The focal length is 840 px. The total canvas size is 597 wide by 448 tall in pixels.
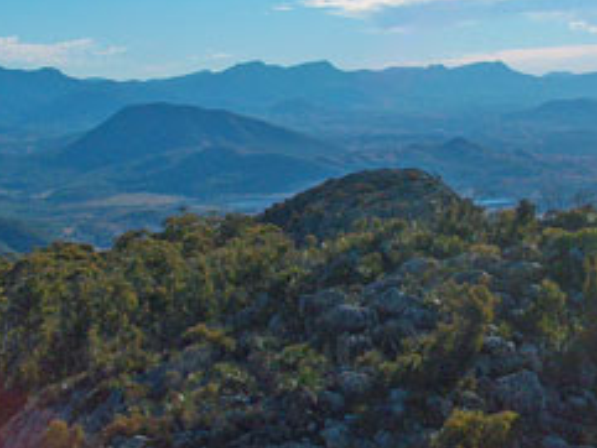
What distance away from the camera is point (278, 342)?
26.0 meters

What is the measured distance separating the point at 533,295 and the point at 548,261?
146 inches

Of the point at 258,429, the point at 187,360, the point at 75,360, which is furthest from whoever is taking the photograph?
the point at 75,360

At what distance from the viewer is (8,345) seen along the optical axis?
104 feet

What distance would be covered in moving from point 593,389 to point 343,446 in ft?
25.4

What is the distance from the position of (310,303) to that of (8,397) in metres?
9.88

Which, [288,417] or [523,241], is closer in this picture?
[288,417]

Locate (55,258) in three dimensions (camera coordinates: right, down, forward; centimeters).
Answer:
(-1006, 150, 3998)

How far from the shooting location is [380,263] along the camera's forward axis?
103ft

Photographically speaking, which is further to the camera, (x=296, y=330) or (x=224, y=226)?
(x=224, y=226)

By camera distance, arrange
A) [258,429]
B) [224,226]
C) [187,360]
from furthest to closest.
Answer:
[224,226], [187,360], [258,429]

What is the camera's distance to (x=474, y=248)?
103ft

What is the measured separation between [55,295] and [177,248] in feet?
25.7

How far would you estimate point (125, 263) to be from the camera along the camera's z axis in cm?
3762

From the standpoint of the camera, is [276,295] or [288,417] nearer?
[288,417]

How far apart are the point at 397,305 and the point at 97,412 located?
864 cm

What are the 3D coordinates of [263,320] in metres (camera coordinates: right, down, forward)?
(-0.93, 3.28, 29.47)

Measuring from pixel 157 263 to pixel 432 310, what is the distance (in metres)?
14.9

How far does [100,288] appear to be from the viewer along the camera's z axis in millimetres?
31948

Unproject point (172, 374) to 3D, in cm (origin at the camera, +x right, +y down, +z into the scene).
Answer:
(-325, 421, 2498)

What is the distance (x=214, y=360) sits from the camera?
86.3ft

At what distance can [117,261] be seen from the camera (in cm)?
3922

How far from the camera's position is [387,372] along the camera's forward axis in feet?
69.6
